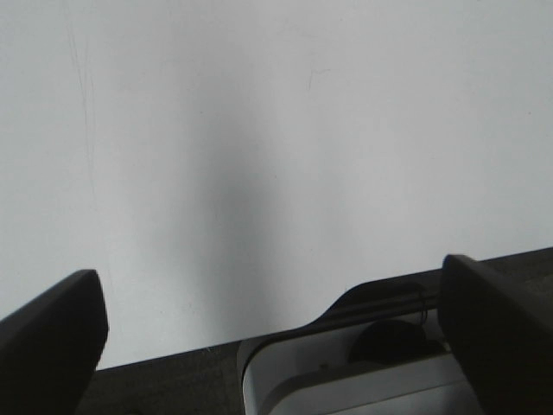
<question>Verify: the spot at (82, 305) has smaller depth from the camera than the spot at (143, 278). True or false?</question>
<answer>True</answer>
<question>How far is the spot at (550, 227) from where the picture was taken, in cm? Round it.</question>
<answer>36</answer>
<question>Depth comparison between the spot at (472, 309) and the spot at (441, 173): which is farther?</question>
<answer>spot at (441, 173)</answer>
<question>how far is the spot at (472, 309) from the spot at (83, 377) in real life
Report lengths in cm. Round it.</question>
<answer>10</answer>
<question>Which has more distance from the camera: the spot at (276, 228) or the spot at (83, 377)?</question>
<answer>spot at (276, 228)</answer>
